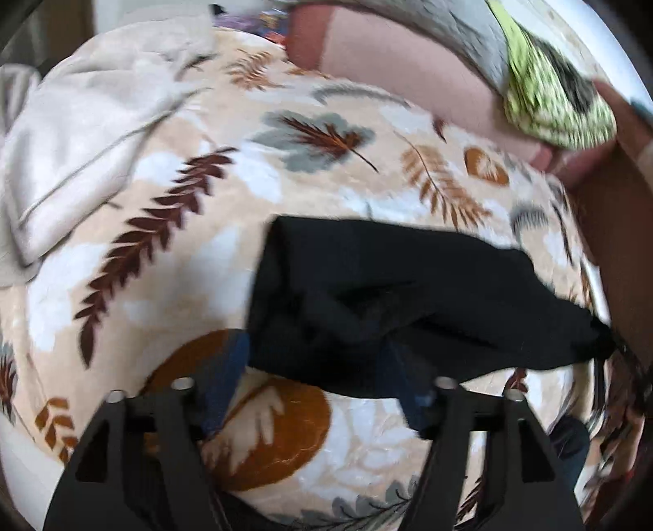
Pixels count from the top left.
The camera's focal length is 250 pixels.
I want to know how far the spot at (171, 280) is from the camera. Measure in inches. The depth is 6.0 inches.
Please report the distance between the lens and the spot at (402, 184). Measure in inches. Roughly 10.8 inches from the viewpoint.
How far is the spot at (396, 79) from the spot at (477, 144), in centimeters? Close to 22.3 centimeters.
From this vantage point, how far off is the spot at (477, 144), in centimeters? Roughly 42.8 centimeters from the viewpoint.
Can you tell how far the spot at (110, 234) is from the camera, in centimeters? Maybe 14.3 centimeters.
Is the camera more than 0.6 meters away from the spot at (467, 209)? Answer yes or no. No
